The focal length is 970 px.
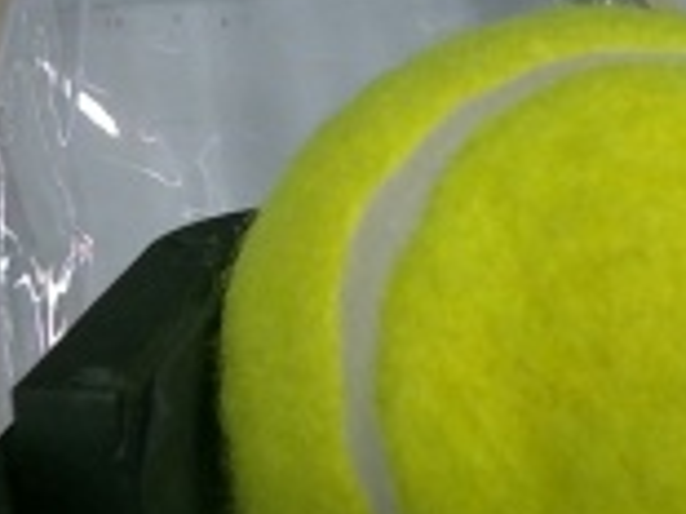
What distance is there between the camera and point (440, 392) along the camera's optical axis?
0.064 meters

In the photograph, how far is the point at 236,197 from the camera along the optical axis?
32.1 centimetres

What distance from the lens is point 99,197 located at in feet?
1.045

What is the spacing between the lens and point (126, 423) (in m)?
0.070

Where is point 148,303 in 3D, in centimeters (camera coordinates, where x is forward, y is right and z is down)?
(8.2, -1.5, 0.4)

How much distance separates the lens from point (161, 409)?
0.239 ft

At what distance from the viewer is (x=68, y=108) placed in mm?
325

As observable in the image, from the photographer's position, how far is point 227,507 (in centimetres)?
8.5

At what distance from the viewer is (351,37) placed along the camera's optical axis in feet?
1.103

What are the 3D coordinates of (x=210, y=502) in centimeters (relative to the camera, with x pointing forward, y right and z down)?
(8.2, -1.0, 2.0)

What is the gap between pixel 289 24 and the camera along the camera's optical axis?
0.336 metres
